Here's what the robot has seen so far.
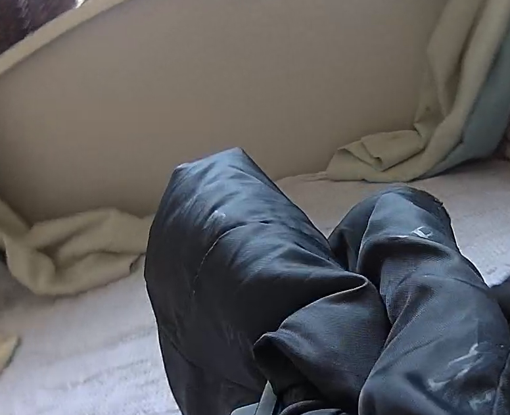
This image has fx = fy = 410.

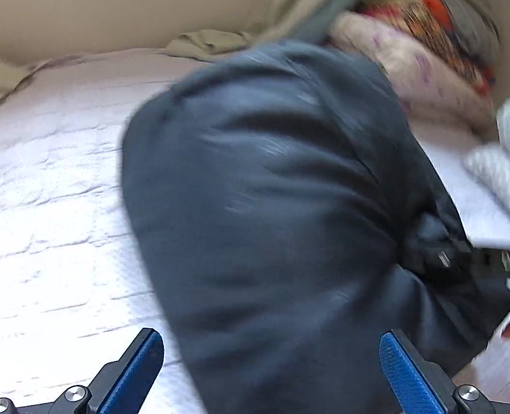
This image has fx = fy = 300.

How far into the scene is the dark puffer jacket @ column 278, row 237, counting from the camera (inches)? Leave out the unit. 6.6
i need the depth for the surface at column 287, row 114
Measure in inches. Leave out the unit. 8.1
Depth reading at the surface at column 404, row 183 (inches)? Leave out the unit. 8.1
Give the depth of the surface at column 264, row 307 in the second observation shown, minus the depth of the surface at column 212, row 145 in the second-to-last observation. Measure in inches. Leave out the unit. -29.4
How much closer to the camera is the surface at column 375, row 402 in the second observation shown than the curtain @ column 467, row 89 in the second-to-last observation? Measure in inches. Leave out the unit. 19.9
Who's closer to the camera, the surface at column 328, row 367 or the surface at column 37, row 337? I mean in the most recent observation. surface at column 328, row 367
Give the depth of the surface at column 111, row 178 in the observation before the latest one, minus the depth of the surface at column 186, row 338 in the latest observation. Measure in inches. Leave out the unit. 29.9
